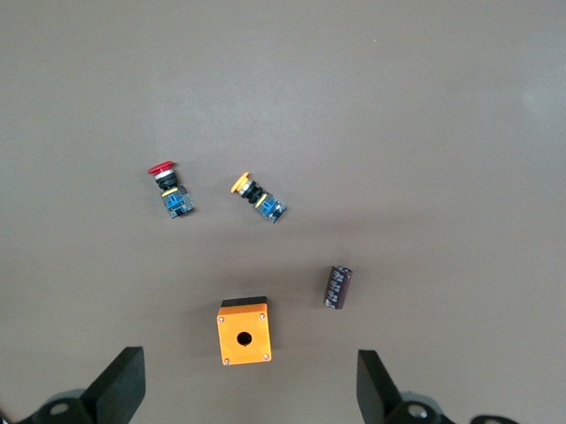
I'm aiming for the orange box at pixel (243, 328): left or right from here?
Left!
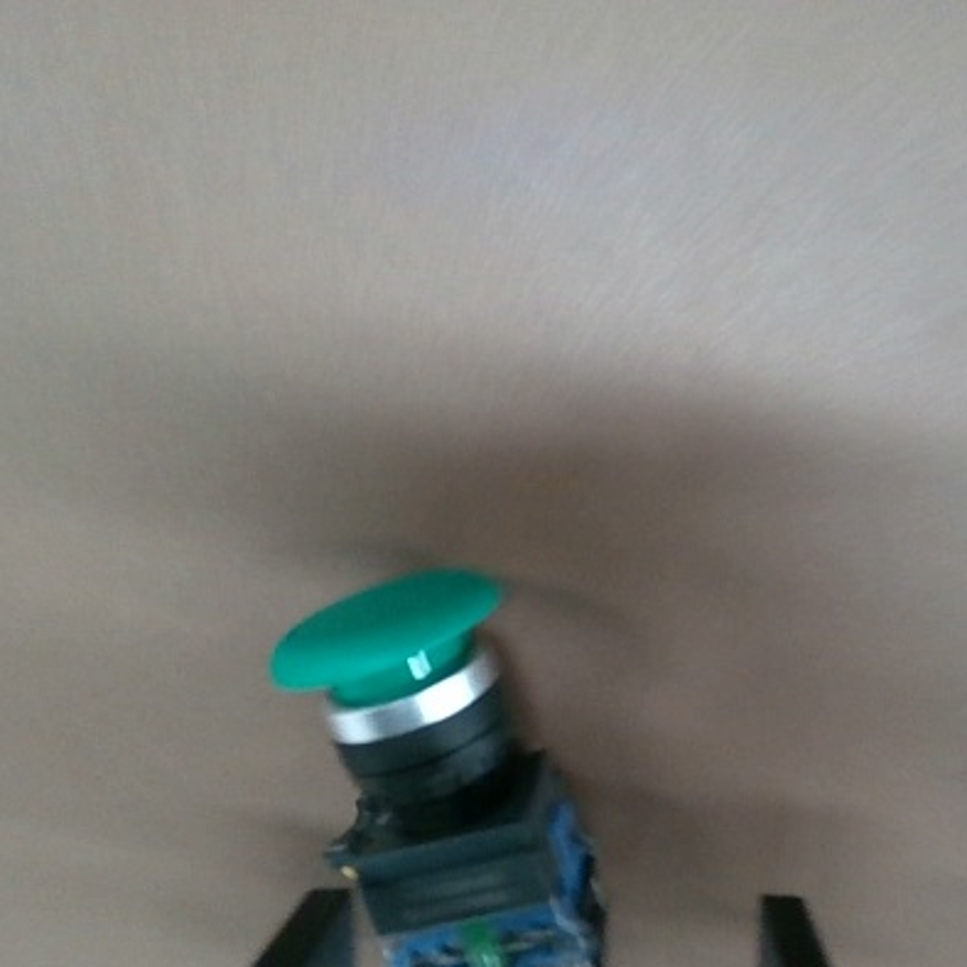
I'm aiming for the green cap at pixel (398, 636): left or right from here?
Left!
